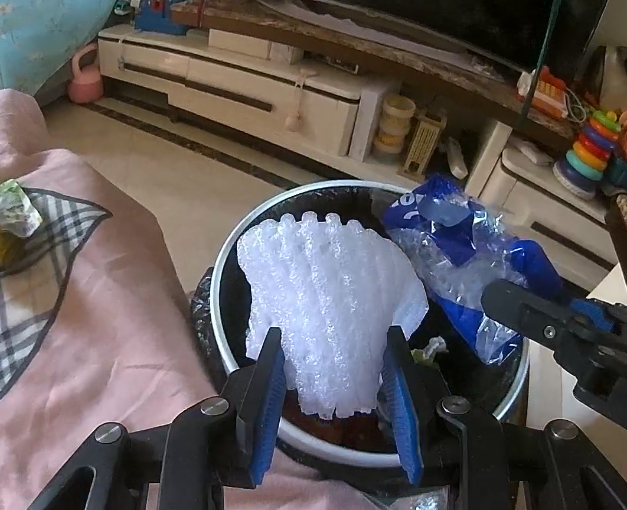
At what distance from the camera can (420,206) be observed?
18.0 centimetres

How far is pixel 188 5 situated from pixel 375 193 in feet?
3.518

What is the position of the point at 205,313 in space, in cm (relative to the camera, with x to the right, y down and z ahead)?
(-6.4, 3.5, 20.9)

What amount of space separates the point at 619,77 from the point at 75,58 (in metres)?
1.887

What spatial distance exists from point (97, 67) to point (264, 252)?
1539 mm

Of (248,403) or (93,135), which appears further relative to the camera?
(93,135)

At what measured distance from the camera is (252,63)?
3.037 feet

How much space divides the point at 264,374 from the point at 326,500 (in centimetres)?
10.2

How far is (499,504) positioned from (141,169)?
115.7 centimetres

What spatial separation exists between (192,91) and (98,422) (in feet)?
3.702

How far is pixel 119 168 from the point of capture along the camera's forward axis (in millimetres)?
1002

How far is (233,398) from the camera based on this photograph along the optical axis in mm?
87

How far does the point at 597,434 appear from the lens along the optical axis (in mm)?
484

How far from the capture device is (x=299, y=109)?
3.068 ft

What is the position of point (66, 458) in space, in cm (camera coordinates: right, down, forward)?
(-12.6, 10.3, 13.2)

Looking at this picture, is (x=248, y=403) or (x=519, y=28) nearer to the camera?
(x=248, y=403)

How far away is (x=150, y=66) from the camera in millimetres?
1060

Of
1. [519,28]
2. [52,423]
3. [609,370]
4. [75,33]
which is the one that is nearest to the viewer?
[609,370]

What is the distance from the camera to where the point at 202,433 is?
0.071 m

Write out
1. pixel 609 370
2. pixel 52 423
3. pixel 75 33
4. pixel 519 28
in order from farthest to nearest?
pixel 75 33
pixel 519 28
pixel 52 423
pixel 609 370

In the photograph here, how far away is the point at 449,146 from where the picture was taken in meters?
1.062

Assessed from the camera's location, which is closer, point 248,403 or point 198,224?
point 248,403

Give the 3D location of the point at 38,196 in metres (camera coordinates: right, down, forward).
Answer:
(-0.229, -0.046, 0.238)
